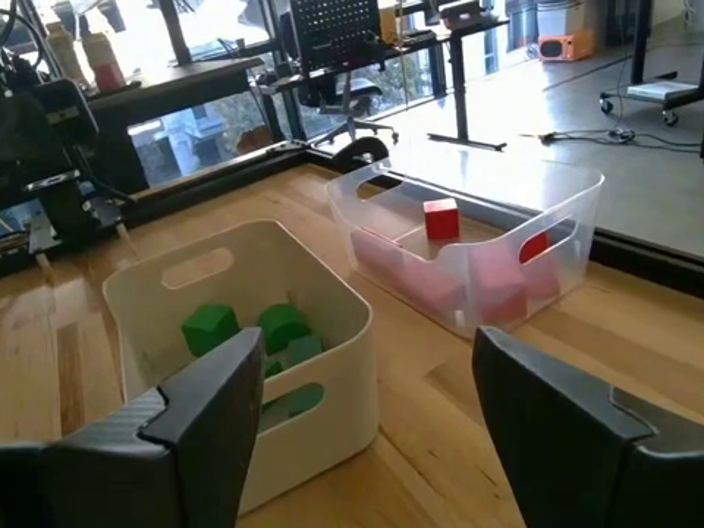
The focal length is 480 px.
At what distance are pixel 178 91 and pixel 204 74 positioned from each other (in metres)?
0.070

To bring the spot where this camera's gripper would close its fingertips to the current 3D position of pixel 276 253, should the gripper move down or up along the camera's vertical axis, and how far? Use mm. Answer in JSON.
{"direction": "up", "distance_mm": 28}

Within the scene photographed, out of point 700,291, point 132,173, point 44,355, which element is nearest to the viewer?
point 700,291

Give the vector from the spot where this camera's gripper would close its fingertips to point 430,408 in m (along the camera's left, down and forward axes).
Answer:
(-0.042, 0.069, 0.183)

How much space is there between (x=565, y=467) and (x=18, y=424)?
0.398m

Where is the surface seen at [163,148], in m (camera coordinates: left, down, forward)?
(1.331, -0.811, 3.290)

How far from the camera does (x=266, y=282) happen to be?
405mm

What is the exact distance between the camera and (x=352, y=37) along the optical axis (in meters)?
2.423

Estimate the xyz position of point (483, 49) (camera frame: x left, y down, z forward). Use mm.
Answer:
(-1242, -2041, 4571)

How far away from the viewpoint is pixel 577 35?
4.563m

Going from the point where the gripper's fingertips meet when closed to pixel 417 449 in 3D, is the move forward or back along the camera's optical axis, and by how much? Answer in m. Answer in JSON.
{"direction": "forward", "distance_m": 0.158}

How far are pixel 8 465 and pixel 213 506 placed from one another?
44 millimetres

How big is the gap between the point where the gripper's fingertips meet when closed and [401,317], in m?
0.271

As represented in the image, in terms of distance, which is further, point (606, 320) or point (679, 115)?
point (679, 115)

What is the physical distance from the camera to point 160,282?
0.367 meters

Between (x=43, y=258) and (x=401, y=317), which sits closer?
(x=401, y=317)

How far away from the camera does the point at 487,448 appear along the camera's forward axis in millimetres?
262

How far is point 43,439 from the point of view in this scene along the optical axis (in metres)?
0.323

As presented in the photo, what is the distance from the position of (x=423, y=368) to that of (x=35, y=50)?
51.0 cm

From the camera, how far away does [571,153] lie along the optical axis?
3021mm

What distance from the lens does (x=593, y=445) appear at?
0.067 m

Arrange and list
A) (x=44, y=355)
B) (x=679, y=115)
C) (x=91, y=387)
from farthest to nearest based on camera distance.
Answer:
(x=679, y=115) > (x=44, y=355) > (x=91, y=387)

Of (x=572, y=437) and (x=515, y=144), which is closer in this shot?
(x=572, y=437)

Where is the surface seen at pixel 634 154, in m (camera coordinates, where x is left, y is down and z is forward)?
(-1.627, -0.631, 2.811)

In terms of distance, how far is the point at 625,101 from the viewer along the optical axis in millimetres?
3610

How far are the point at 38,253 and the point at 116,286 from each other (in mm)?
348

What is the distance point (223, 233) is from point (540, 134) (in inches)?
134.47
